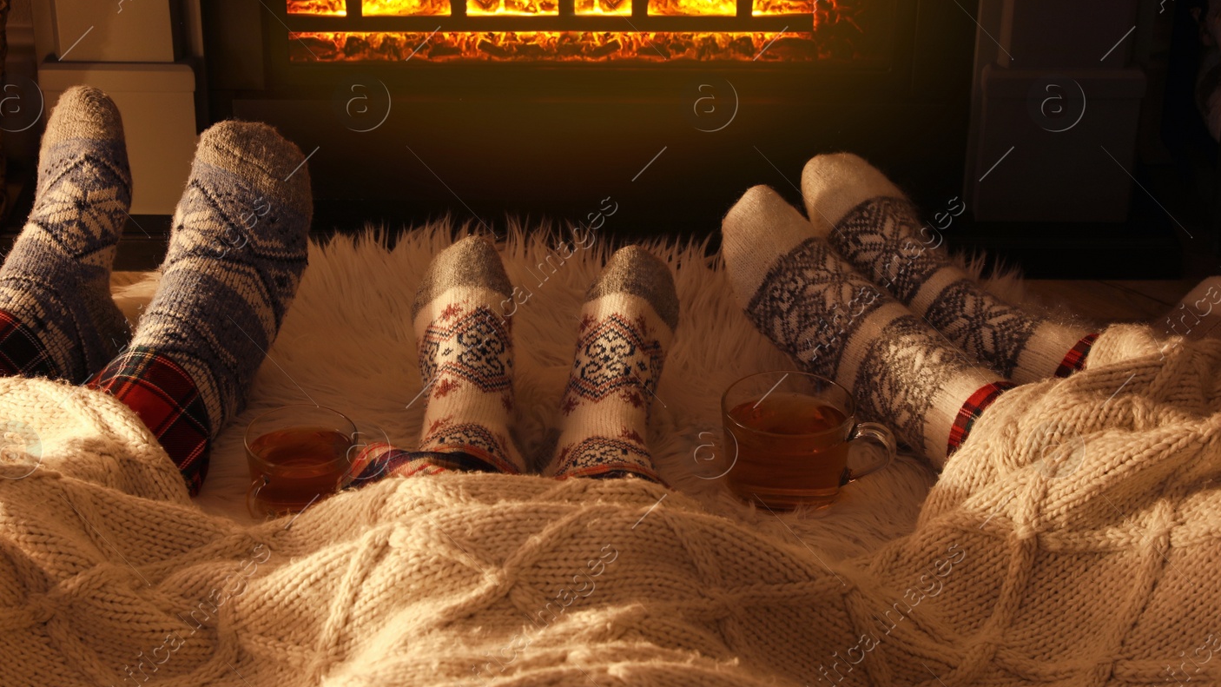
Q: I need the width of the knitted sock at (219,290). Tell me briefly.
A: To fit around the knitted sock at (219,290), the fingers should spread 9.1 centimeters.
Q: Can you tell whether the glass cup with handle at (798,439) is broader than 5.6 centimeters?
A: Yes
